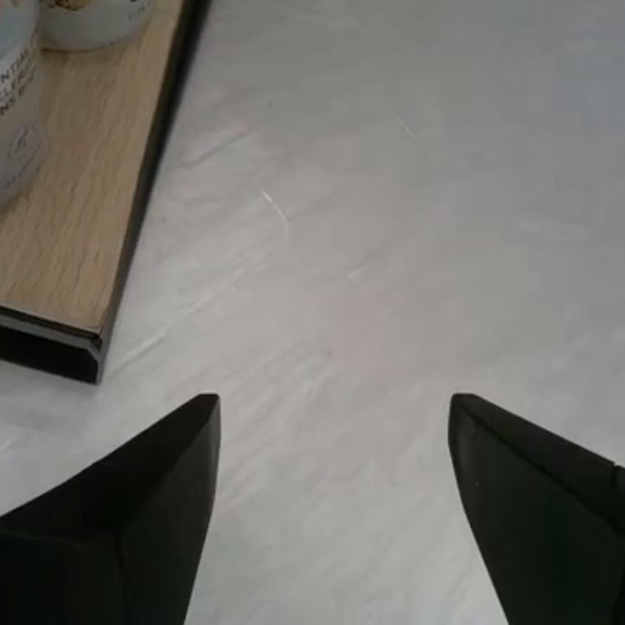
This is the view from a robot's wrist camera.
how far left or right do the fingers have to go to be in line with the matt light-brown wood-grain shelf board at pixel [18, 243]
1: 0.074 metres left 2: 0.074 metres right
1
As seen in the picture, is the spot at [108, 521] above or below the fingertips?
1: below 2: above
1
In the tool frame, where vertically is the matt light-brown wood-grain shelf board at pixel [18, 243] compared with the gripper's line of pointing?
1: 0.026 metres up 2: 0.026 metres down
1
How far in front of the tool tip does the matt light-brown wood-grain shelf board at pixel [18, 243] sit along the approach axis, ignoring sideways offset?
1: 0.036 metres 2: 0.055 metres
1
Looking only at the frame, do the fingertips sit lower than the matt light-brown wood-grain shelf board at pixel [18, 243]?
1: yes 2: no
1
